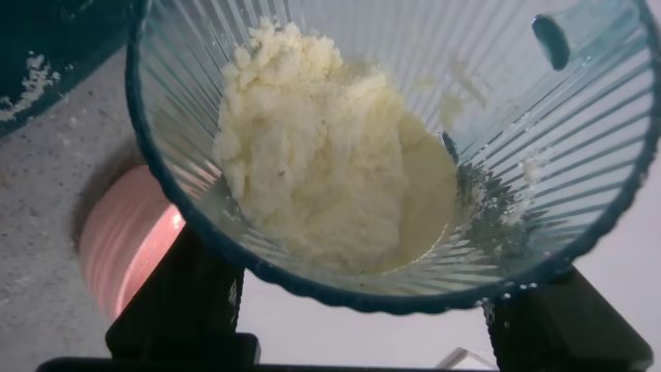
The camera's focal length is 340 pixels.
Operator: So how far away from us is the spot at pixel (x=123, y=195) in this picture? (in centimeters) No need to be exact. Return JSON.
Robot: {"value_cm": 22}
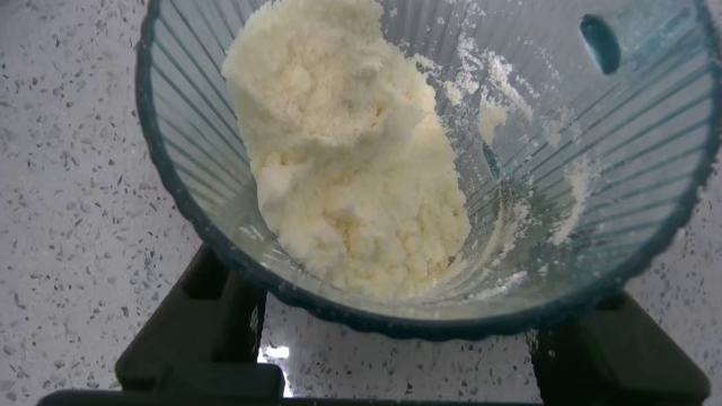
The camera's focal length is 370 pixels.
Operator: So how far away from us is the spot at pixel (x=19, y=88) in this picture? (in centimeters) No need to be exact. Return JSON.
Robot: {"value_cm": 16}
